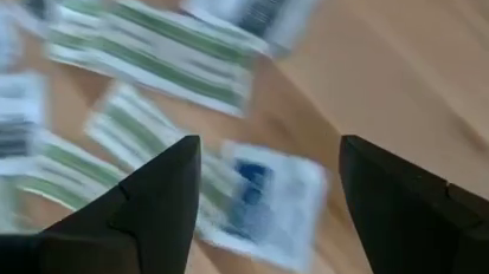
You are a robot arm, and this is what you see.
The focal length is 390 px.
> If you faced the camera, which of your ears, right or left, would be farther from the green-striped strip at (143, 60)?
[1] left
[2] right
1
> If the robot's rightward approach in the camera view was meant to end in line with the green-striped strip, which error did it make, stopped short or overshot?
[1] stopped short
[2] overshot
2
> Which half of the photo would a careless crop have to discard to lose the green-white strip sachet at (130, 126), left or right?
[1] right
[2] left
2
